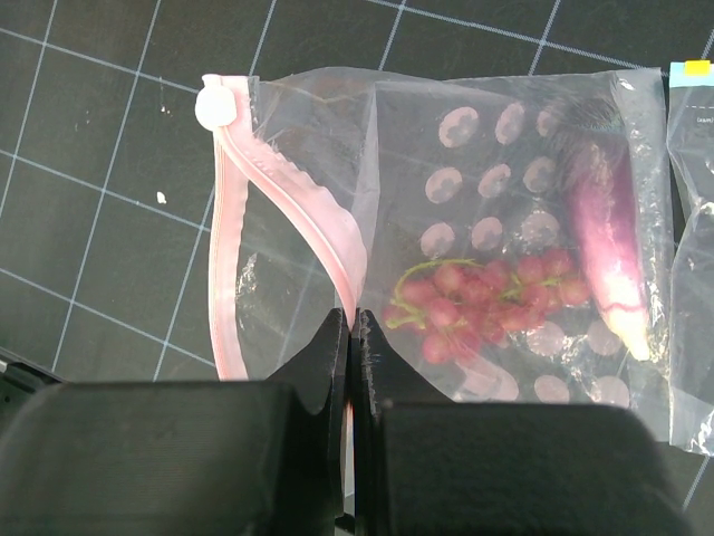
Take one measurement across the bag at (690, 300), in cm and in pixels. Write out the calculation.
True size ≈ 26.6 cm
Endpoints: (690, 61), (690, 450)
Size in the image = 450 - 61 = 389 px
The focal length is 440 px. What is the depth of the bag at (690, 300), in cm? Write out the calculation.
Depth = focal length * true size / size in the image = 440 * 26.6 / 389 = 30.1 cm
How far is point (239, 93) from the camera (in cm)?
16.9
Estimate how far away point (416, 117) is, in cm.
33.6
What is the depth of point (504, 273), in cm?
32.5
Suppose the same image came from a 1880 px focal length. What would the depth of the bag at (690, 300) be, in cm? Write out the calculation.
Depth = focal length * true size / size in the image = 1880 * 26.6 / 389 = 128.6 cm
